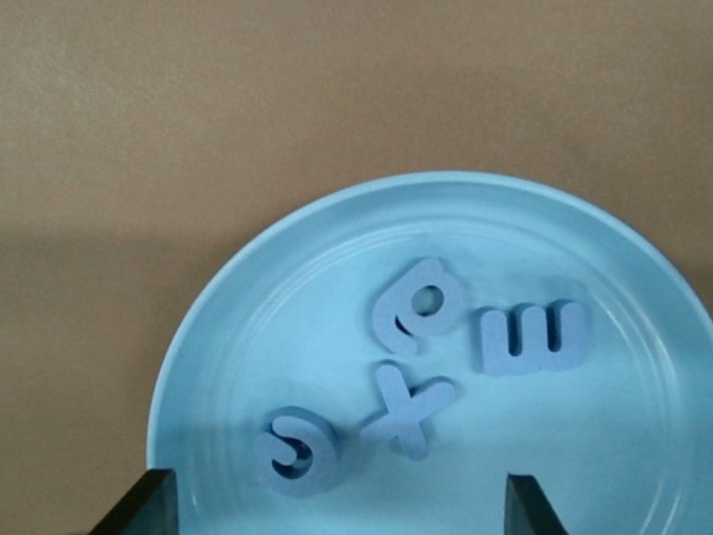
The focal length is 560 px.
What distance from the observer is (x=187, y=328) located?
0.580 feet

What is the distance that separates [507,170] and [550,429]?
95mm

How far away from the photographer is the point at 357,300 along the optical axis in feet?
0.643

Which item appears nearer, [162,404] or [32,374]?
[162,404]

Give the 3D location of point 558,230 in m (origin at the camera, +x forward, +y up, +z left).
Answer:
(0.180, 0.012, -0.066)

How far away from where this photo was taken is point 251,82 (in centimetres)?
19.2

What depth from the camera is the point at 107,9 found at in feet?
0.627

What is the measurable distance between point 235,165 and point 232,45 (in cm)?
3.9

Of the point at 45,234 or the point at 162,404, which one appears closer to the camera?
the point at 162,404

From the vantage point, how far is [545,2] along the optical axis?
0.185m

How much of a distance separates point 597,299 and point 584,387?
3.3 cm

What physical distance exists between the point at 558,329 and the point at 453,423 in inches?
2.00

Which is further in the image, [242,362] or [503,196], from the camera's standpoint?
[242,362]

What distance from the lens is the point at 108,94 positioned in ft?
0.639

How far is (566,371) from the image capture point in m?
0.196

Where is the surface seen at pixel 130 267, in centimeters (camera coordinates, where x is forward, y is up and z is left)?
(20.3, 0.0, 8.1)

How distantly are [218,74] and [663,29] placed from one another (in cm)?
15.1

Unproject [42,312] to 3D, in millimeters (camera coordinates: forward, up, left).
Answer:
(206, -16, 114)

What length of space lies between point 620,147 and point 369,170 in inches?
3.43

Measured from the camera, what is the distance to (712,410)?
178mm

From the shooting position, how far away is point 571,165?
192 millimetres
